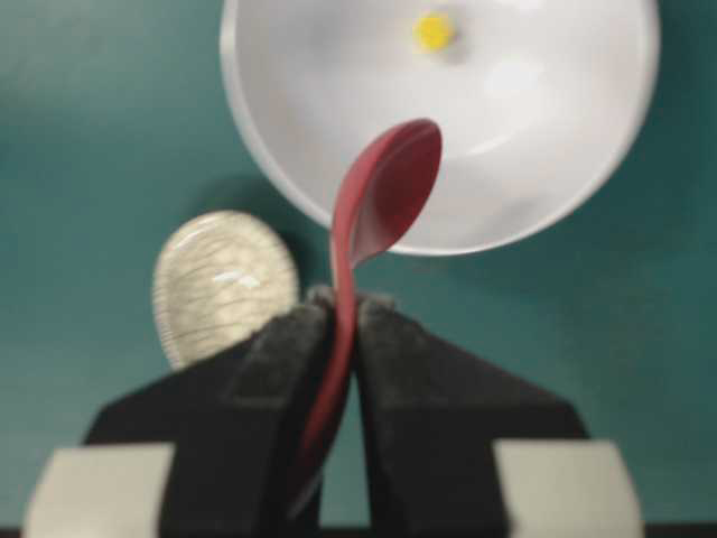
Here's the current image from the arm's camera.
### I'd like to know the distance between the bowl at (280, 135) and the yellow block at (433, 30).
Around 3.1 in

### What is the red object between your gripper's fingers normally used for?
It is a spoon, normally used for scooping, stirring or eating food.

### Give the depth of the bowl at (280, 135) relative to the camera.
Around 11.2 in

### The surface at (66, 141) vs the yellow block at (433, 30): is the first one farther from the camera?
Yes

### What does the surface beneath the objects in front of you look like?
It is a plain teal surface.

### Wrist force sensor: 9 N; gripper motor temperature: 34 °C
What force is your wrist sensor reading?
9 N

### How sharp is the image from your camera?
Rather blurry and low in detail.

